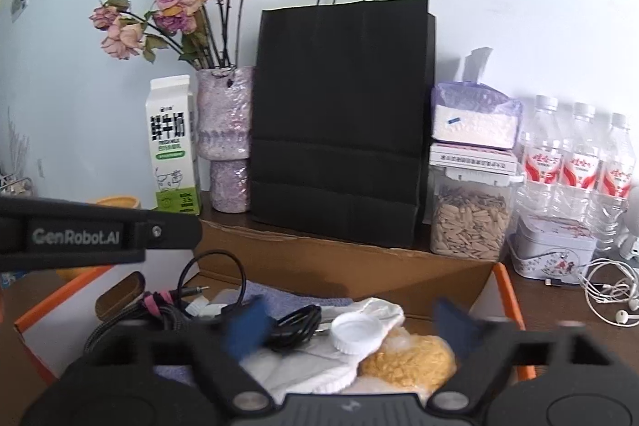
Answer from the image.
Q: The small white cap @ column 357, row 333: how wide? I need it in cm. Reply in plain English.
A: The real-world width of the small white cap @ column 357, row 333 is close to 3.0 cm.
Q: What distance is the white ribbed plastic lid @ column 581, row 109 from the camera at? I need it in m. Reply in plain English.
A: The white ribbed plastic lid @ column 581, row 109 appears at a camera distance of 0.388 m.
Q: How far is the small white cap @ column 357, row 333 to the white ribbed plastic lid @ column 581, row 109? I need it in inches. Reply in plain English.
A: Measured point to point, the small white cap @ column 357, row 333 and the white ribbed plastic lid @ column 581, row 109 are 17.5 in apart.
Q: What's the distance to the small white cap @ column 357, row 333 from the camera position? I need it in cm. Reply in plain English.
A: The range from the camera to the small white cap @ column 357, row 333 is 18.6 cm.
